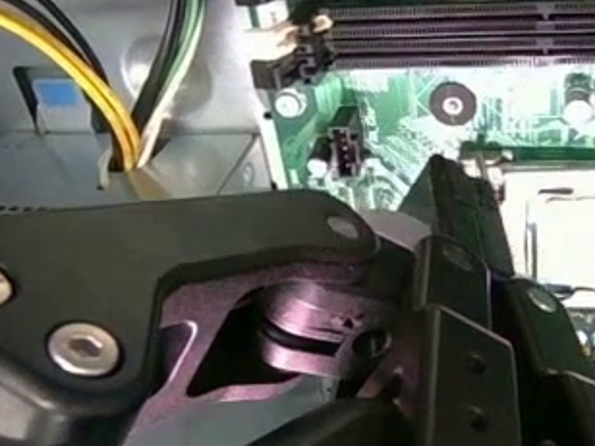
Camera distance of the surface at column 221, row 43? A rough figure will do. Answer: The distance from the camera to the surface at column 221, row 43 is 215 millimeters.
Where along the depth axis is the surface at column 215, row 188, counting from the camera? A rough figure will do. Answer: The range from the camera to the surface at column 215, row 188 is 205 millimeters.
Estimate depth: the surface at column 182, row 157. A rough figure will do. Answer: The z-distance from the camera to the surface at column 182, row 157 is 222 millimeters.
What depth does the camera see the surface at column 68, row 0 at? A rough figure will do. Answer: The distance from the camera to the surface at column 68, row 0 is 223 millimeters.
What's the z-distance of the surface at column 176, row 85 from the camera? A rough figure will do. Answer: The distance between the lens and the surface at column 176, row 85 is 205 millimeters.
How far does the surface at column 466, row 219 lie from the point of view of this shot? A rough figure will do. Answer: Along the camera's viewing axis, the surface at column 466, row 219 is 143 millimeters out.
